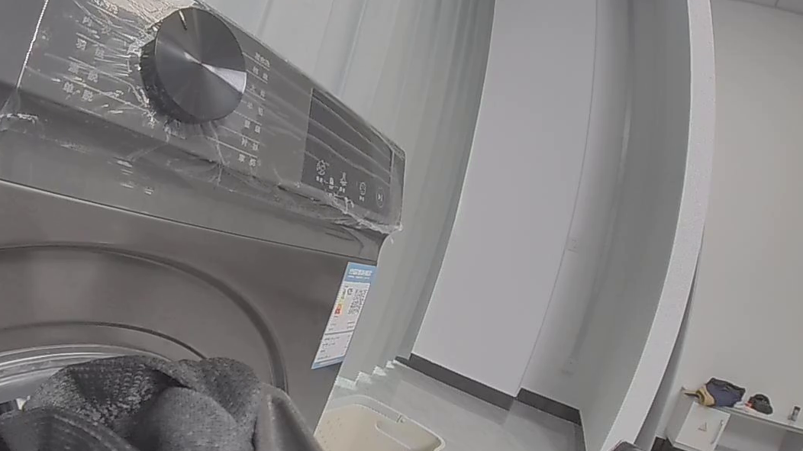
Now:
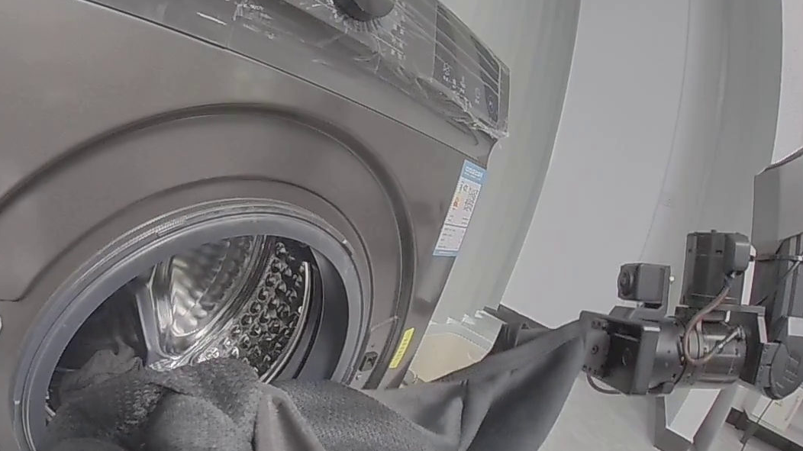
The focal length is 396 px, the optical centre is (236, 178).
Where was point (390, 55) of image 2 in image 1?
[237, 162]
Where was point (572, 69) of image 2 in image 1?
[477, 125]
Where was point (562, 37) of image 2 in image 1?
[468, 95]
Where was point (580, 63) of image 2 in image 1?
[485, 120]
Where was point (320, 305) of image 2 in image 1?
hidden
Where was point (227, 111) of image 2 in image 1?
out of view
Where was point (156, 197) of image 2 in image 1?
out of view
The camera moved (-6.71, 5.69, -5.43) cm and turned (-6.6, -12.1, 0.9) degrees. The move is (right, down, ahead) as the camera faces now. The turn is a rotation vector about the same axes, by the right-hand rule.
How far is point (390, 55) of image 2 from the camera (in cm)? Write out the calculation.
Same point in image 1: (237, 162)
Lens distortion: too large to triangulate
Depth ≈ 28.2 cm
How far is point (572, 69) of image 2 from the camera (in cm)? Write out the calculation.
Same point in image 1: (477, 125)
Lens distortion: too large to triangulate
Depth ≈ 195.7 cm
